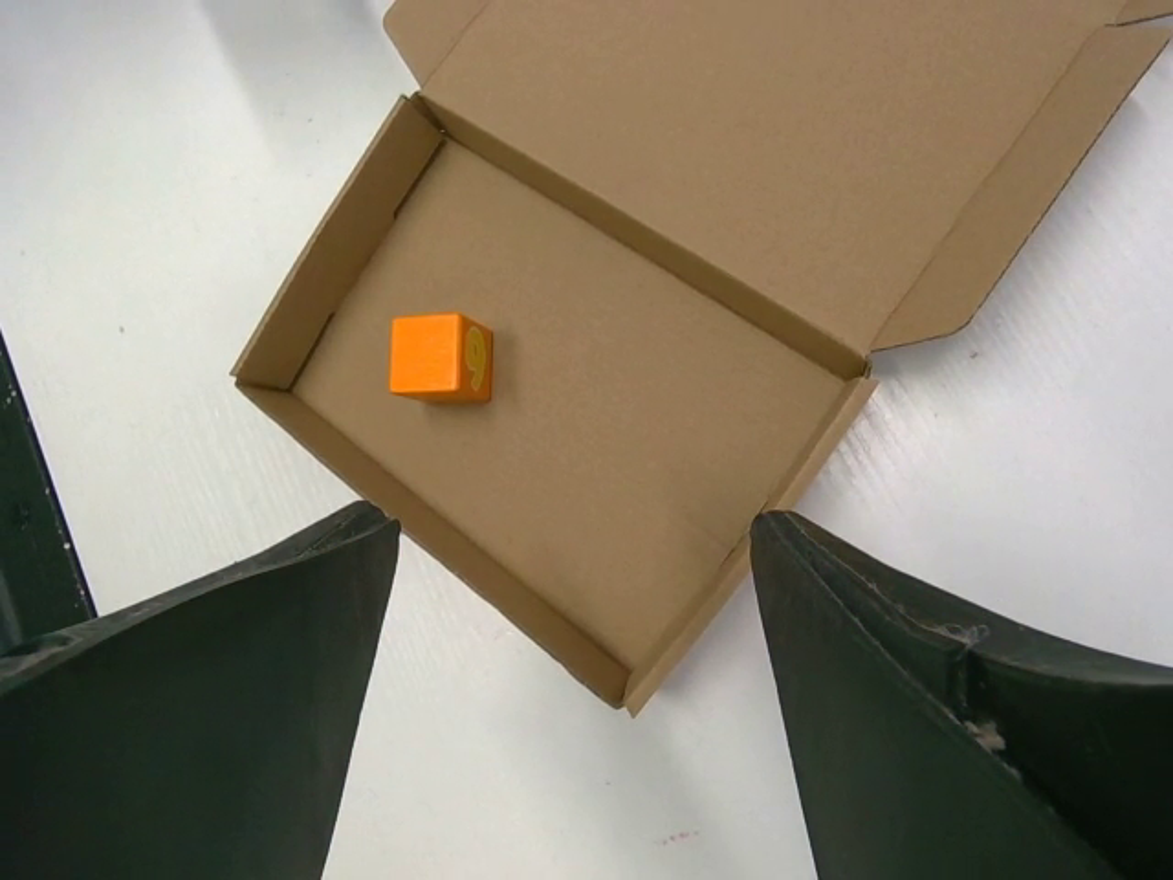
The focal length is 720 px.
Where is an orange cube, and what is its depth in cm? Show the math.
Pixel: (440, 356)
Endpoints: (389, 358), (492, 358)
Apparent span = 492 - 389 = 103 px
True span ≈ 3.8 cm
Distance from the camera = focal length × true span / apparent span = 720 × 3.8 / 103 = 26.6 cm
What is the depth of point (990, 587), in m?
0.227
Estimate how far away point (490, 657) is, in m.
0.277
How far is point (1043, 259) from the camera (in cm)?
23.0
